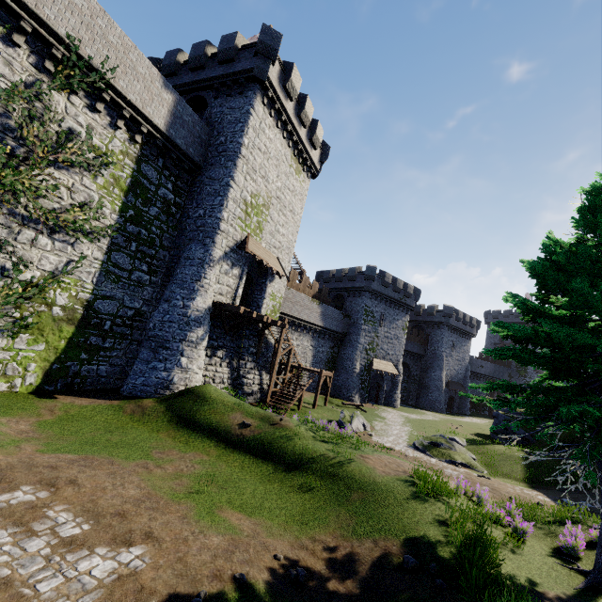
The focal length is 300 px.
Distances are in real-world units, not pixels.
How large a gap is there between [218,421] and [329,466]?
5416 mm

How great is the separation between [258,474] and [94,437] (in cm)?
611

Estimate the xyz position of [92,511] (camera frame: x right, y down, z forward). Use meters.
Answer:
(-4.60, 4.64, 6.65)

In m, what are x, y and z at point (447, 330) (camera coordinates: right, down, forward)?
(24.39, 4.94, 50.19)

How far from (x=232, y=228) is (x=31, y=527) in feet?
50.9

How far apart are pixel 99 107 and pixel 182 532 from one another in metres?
16.6

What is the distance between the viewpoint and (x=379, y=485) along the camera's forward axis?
33.3ft

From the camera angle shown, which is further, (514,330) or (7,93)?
(7,93)

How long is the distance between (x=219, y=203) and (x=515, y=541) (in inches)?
745

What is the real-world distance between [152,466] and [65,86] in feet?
49.5

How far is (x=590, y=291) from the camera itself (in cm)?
739

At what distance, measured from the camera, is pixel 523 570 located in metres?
7.50

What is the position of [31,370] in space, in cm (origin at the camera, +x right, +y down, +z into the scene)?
(-1132, 290, 1264)

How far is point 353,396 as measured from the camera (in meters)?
36.2

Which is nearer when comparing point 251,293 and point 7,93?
point 7,93

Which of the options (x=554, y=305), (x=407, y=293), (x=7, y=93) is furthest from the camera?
(x=407, y=293)

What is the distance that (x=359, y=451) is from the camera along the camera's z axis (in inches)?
525

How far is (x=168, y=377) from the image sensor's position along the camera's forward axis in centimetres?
1524

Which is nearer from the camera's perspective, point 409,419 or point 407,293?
point 409,419

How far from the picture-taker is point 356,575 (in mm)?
6469

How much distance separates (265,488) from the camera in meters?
10.0

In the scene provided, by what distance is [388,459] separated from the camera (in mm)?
13328

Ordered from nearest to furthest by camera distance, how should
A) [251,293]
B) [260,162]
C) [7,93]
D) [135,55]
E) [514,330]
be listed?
[514,330] → [7,93] → [135,55] → [260,162] → [251,293]
